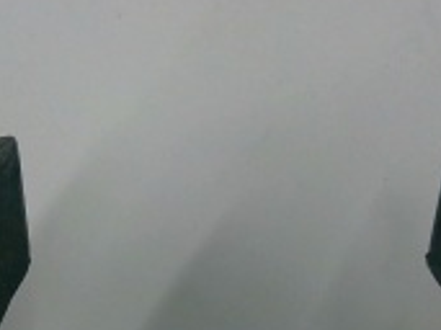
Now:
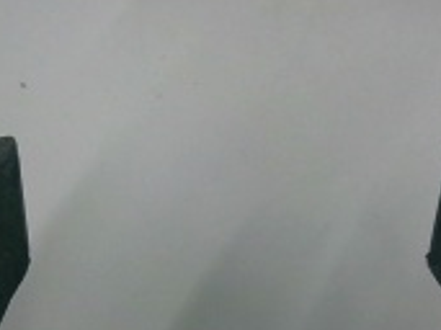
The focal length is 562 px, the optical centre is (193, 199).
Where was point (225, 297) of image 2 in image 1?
[170, 198]
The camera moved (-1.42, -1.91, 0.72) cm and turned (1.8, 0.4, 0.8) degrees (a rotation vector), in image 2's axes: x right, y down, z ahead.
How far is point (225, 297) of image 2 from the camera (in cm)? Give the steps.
Same point in image 1: (170, 198)
Lens distortion: small
Corrected for the turn = (170, 198) rotated by (-1.8, -0.4, -0.8) degrees = (166, 216)
Shift in y = 216 - 297 = -81 px
Pixels from centre = 216 - 199 = 17 px
Depth = (focal length * move down - pixels from centre * move ahead) / shift = (562 * (-1.91) - 17 * 0.72) / (-81) = (-1073.42 - 12.24) / (-81) = -1085.66 / (-81) = 13.4 cm
